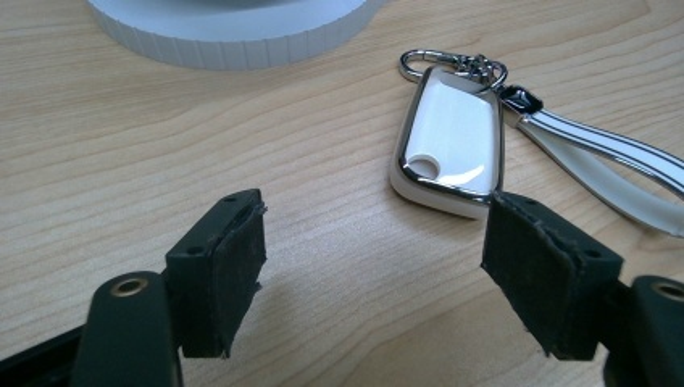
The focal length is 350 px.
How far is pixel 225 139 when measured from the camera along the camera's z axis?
0.483ft

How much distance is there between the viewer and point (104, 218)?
0.125m

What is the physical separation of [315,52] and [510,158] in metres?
0.107

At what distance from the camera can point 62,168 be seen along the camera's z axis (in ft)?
0.440

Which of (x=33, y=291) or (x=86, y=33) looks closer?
(x=33, y=291)

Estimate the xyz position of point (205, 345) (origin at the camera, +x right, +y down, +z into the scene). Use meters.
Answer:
(-0.026, 0.030, 0.068)

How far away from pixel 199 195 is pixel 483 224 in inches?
4.27

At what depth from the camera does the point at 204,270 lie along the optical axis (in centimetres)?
6.4

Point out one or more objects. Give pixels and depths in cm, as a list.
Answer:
- white key fob [447, 141]: 13.6 cm
- white strap [599, 168]: 14.9 cm

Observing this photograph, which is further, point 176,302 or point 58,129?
point 58,129

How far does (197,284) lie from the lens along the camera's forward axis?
65 millimetres

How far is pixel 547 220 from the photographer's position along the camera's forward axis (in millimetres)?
76

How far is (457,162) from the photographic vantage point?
13.1 centimetres

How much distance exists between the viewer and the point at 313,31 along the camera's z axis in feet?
0.555

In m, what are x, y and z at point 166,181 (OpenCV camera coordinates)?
(-0.068, -0.005, 0.135)

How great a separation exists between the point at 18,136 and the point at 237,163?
0.295 feet

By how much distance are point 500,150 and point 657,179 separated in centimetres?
5.6

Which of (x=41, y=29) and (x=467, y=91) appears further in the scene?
(x=41, y=29)
